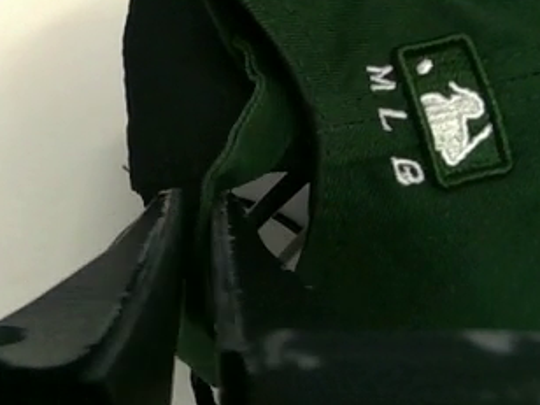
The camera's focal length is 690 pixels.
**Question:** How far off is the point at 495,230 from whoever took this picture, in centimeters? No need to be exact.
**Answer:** 17 centimeters

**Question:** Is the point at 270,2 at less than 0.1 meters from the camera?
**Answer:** No

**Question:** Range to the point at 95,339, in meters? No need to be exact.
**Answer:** 0.07 meters

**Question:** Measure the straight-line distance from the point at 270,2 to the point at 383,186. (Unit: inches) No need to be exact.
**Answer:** 2 inches

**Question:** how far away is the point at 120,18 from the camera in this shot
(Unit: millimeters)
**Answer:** 419 millimeters

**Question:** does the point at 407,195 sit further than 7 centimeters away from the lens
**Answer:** Yes

